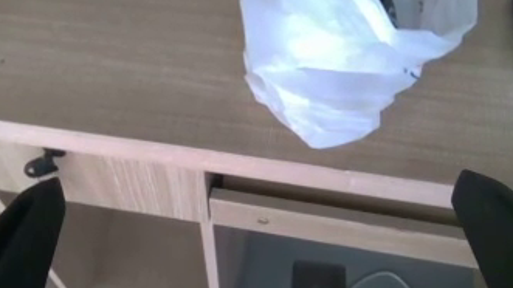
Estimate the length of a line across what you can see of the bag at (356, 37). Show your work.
Actual span ≈ 16.6 cm
Endpoints: (245, 37), (462, 37)
Span in pixels = 462 − 245 = 217 px
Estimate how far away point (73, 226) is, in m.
0.90
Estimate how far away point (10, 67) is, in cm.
47.6
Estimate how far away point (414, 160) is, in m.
0.41
